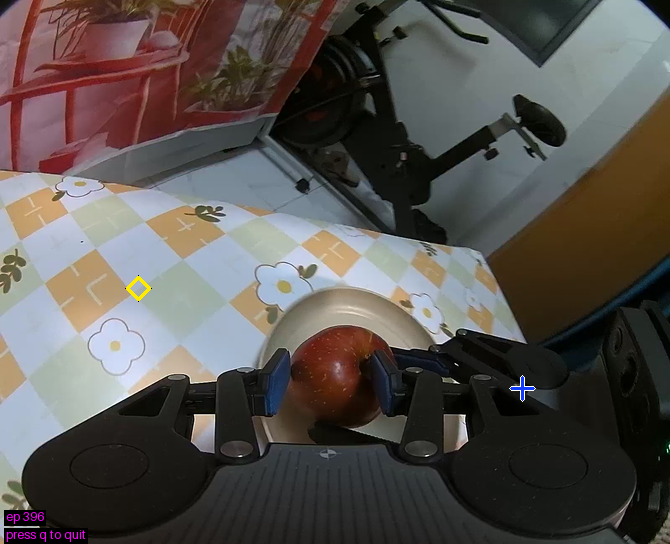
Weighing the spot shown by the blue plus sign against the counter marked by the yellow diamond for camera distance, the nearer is the spot shown by the blue plus sign.
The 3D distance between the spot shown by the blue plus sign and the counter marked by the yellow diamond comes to 27 cm.
